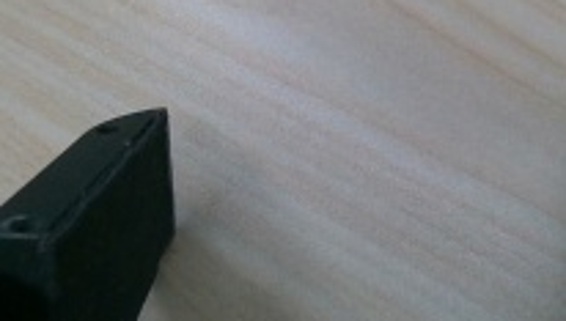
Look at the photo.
pixel (157,64) distance to camera	120 millimeters
Euclidean distance pixel (157,64) to pixel (512,135)	70 millimeters
spatial distance pixel (317,17) to pixel (534,17)	45 millimeters
pixel (317,17) depth estimate	122 millimeters
pixel (512,135) depth	108 millimeters
